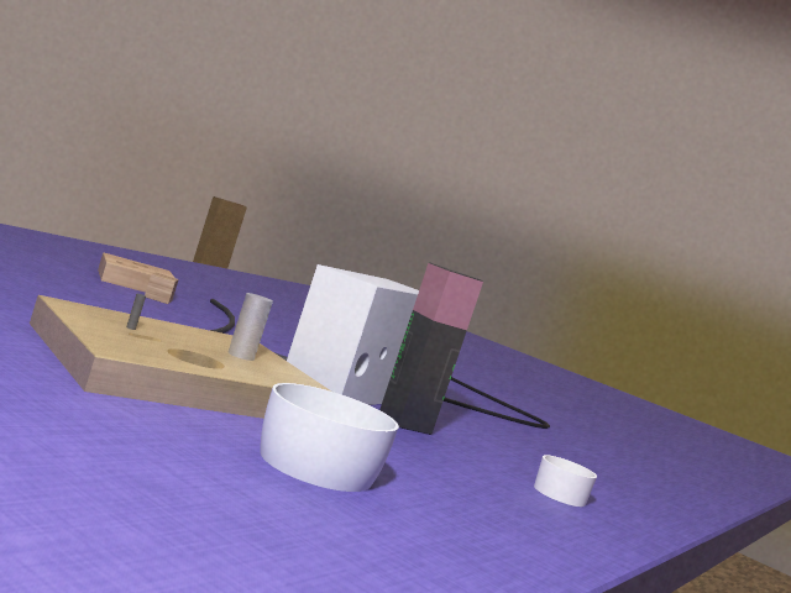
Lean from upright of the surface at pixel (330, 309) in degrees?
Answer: 0 deg
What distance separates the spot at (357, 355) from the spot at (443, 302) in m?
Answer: 0.065 m
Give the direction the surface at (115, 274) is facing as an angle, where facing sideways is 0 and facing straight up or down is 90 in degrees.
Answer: 0 deg
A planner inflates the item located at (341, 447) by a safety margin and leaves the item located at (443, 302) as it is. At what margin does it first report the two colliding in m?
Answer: 0.118 m
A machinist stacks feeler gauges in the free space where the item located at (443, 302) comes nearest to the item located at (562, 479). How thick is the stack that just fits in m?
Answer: 0.077 m
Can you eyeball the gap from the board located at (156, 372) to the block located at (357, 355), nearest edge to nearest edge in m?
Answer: 0.009 m
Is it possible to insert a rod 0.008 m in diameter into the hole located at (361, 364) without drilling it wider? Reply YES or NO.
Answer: YES
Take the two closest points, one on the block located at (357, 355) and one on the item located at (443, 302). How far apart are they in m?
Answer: 0.011 m
